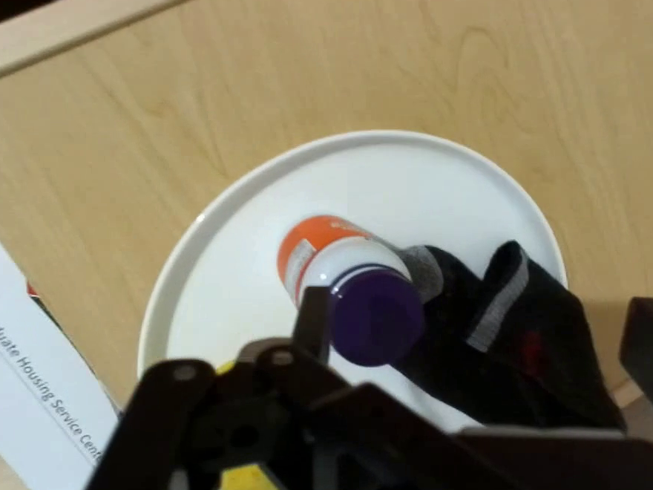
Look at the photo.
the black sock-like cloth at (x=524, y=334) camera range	29.7 cm
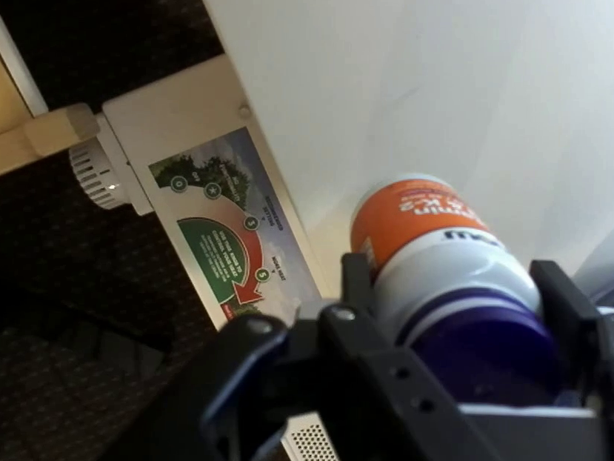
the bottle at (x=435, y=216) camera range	17.0 cm
